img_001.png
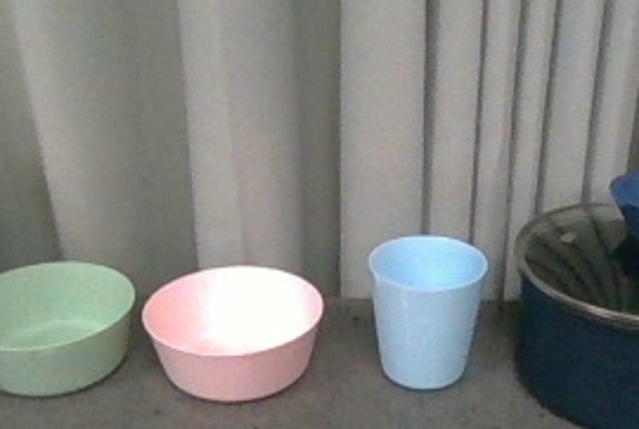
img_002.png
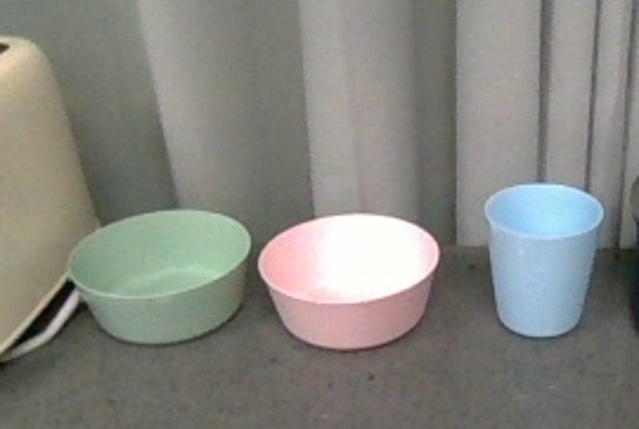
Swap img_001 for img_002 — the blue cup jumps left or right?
right
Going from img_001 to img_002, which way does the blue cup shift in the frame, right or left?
right
